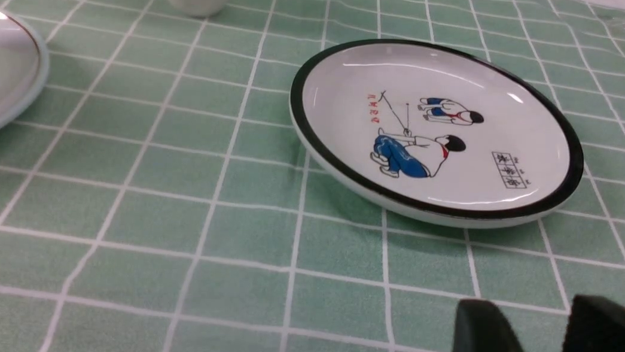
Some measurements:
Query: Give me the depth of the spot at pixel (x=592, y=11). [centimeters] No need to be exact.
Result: Approx. 63 centimeters.
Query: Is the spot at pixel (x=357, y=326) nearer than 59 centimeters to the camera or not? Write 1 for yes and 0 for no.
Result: 1
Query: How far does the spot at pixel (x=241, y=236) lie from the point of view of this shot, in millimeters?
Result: Approx. 290 millimeters.
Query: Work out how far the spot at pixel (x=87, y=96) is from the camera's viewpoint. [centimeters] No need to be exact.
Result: Approx. 36 centimeters.
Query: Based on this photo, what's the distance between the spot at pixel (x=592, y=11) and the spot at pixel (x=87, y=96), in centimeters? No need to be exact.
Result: Approx. 56 centimeters.
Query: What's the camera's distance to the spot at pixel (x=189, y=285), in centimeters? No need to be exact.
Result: Approx. 26 centimeters.
